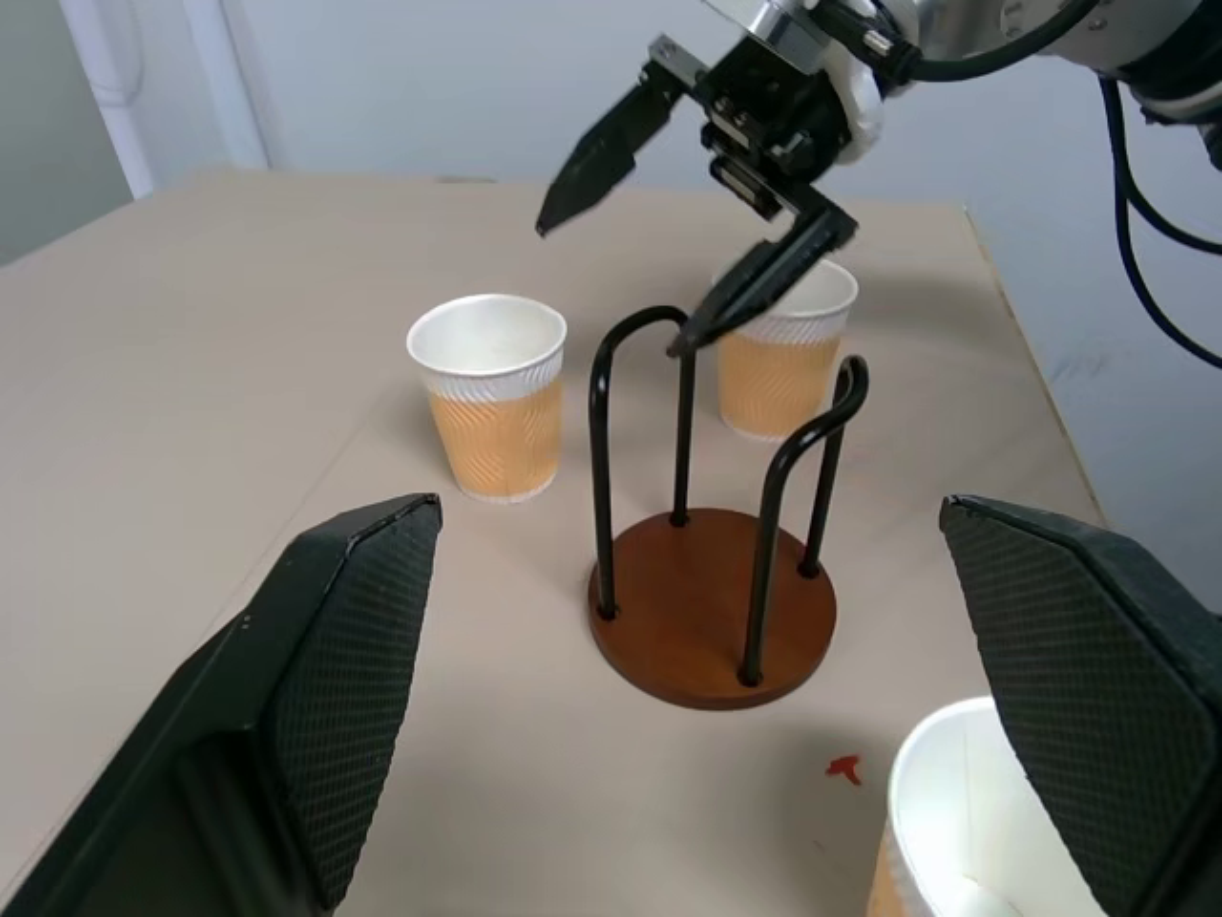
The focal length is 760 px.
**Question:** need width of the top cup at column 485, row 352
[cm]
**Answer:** 6.0

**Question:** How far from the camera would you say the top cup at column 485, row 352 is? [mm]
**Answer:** 387

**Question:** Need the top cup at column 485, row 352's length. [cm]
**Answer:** 10.2

